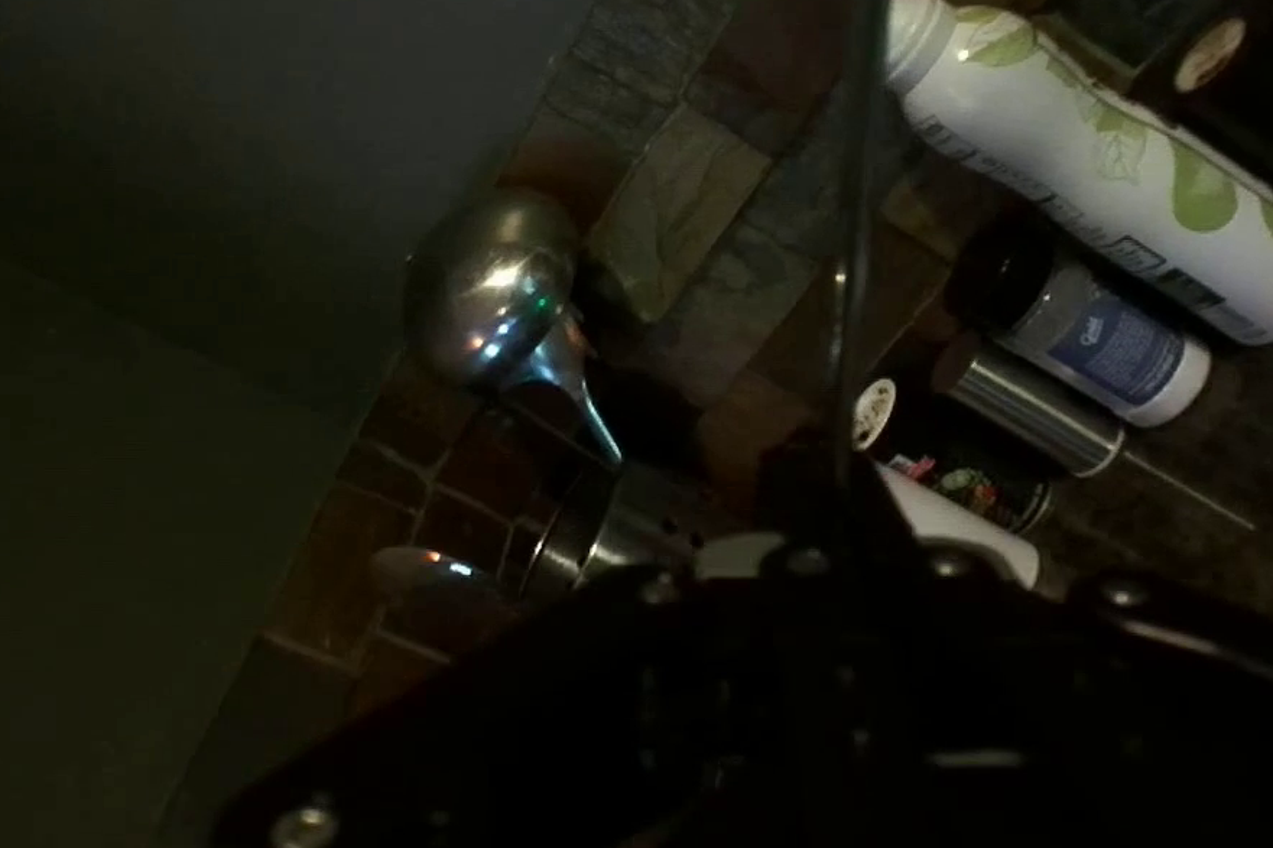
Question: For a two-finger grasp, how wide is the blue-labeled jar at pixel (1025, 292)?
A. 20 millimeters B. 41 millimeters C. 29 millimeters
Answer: B.

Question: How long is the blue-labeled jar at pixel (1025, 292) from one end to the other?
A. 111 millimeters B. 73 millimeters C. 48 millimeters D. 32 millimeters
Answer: A.

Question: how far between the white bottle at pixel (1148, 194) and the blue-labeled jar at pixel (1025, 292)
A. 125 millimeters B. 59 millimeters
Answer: B.

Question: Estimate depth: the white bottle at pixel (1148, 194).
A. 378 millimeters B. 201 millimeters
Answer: A.

